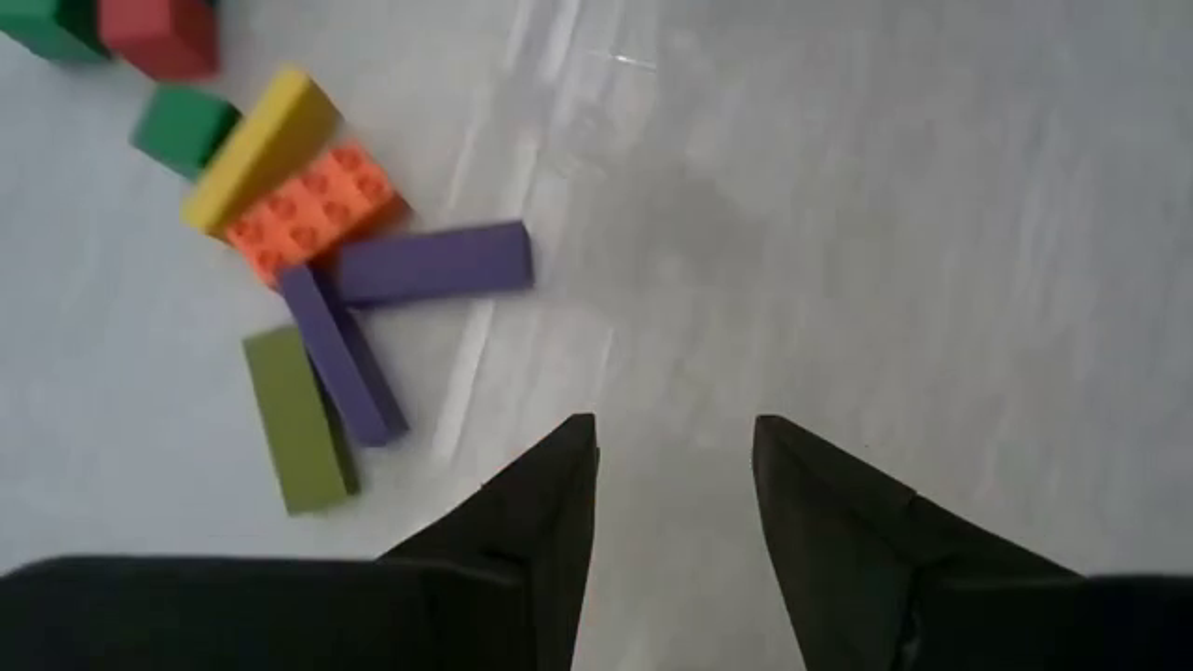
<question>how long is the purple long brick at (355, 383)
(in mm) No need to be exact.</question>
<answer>Around 78 mm, longest side.</answer>
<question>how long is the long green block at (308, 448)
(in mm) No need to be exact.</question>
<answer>Around 73 mm, longest side.</answer>
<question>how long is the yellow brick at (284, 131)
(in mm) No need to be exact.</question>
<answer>Around 74 mm, longest side.</answer>
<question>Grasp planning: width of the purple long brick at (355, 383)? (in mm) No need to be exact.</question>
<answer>Looks like 22 mm.</answer>
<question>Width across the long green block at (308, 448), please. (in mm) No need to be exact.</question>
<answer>26 mm</answer>
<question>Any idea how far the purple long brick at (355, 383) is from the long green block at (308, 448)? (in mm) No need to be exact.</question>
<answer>Somewhere around 33 mm.</answer>
